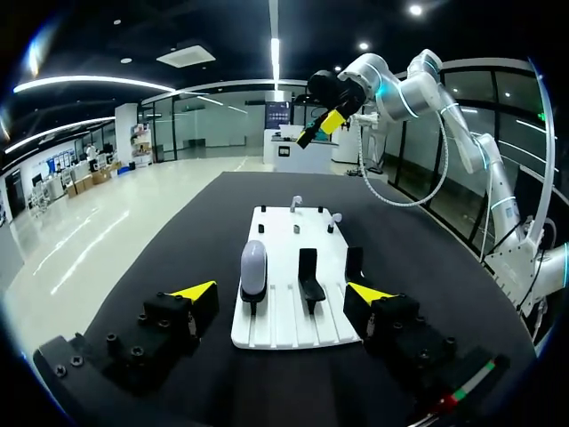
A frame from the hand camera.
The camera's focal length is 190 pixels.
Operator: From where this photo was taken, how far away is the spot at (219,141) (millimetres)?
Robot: 4575 millimetres
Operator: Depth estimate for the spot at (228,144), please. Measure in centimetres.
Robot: 461.6 centimetres
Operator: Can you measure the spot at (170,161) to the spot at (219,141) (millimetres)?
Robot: 1723 millimetres
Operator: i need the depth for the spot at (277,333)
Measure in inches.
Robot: 6.0 inches
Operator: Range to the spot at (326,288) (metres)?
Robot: 0.207 metres
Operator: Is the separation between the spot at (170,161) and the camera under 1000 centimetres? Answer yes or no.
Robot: yes
